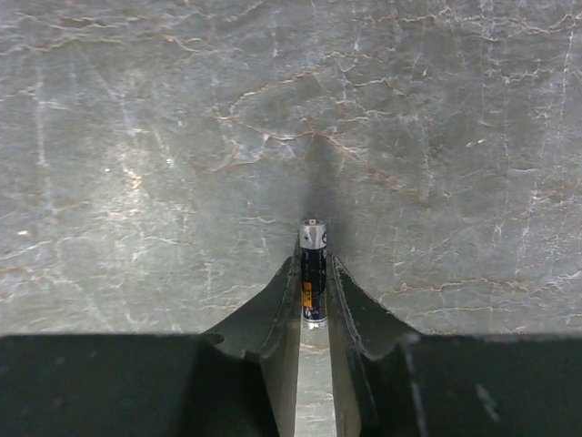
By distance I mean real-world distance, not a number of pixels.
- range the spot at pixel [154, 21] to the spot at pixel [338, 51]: 6.1 centimeters
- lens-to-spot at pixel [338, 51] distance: 13.3 centimeters
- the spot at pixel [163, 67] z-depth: 13.3 centimeters
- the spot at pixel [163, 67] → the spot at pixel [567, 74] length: 14.5 centimeters
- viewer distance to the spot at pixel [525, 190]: 15.1 centimeters
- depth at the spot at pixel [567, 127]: 14.4 centimeters
